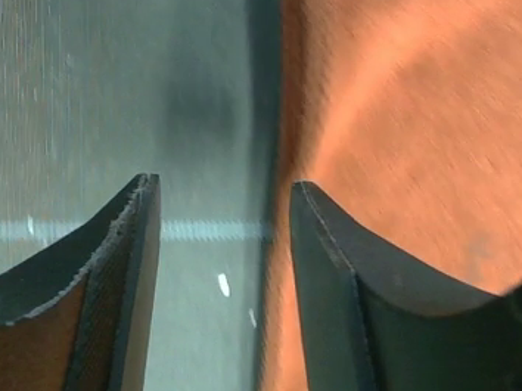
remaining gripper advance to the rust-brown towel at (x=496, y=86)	5 cm
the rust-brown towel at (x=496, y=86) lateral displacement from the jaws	right by 9 cm
